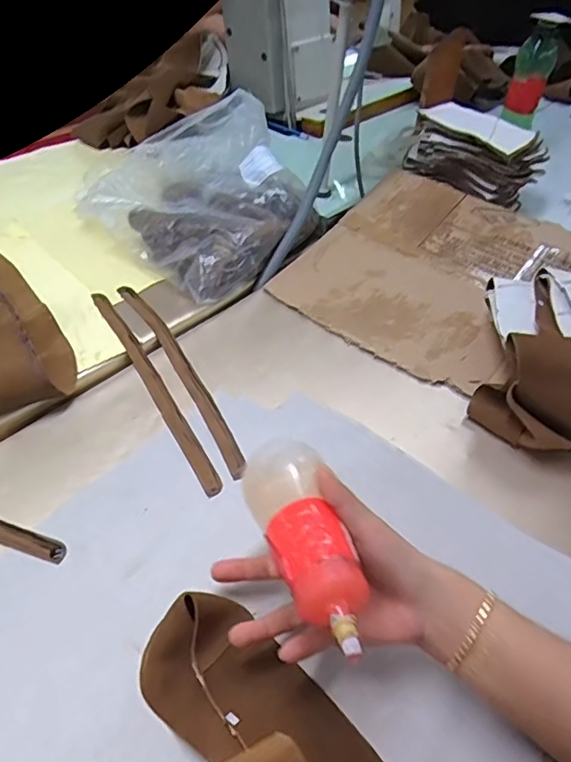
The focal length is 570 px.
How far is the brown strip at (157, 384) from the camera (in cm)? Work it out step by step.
Endpoints: (100, 294), (217, 494)
Physical span ~ 24.4 cm
Span in pixels = sqrt((217 - 100)**2 + (494 - 294)**2) = 232 px
Distance = focal length * physical span / span in pixels = 570 * 24.4 / 232 = 59.9 cm
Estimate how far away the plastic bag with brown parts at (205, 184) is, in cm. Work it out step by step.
Endpoints: (112, 236), (261, 103)
Physical span ~ 28.0 cm
Span in pixels = sqrt((261 - 112)**2 + (236 - 103)**2) = 200 px
Distance = focal length * physical span / span in pixels = 570 * 28.0 / 200 = 79.8 cm
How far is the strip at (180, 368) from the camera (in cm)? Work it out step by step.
Endpoints: (127, 287), (241, 474)
Physical span ~ 23.9 cm
Span in pixels = sqrt((241 - 127)**2 + (474 - 287)**2) = 219 px
Distance = focal length * physical span / span in pixels = 570 * 23.9 / 219 = 62.2 cm
